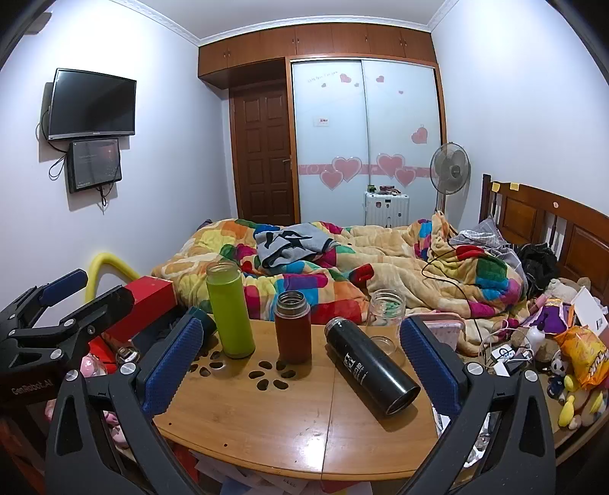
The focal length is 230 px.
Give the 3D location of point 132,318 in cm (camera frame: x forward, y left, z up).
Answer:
(54.8, 49.3, -19.7)

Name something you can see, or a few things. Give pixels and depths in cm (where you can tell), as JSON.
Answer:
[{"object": "red box", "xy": [149, 304], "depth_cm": 62.1}, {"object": "black flask", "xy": [371, 369], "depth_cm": 30.6}, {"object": "tall green cup", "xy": [230, 309], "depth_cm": 37.9}, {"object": "shorter brown cup", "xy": [292, 327], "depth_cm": 36.6}, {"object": "pink phone", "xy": [443, 329], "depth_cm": 52.0}, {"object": "clear glass jar", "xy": [385, 320]}]

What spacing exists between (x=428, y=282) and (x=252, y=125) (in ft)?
9.294

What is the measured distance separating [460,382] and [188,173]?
97.31 inches

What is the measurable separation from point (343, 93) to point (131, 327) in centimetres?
242.1

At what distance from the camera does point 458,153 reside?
145.5cm

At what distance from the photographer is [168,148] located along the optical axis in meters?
1.722

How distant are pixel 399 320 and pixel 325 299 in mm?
345

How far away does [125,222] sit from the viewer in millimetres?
1312

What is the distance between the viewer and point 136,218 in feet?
4.691

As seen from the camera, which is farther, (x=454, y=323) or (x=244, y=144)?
(x=244, y=144)

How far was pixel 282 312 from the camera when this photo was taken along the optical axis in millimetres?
369

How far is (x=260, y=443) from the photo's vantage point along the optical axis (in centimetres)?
24.2

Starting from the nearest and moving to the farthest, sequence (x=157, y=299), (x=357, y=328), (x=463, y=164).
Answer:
(x=357, y=328)
(x=157, y=299)
(x=463, y=164)

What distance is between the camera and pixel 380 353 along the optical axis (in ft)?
1.079

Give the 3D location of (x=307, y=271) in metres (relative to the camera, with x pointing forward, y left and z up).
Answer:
(0.865, -0.032, -0.070)

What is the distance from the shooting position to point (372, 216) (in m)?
1.856

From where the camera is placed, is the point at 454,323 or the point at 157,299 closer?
the point at 454,323
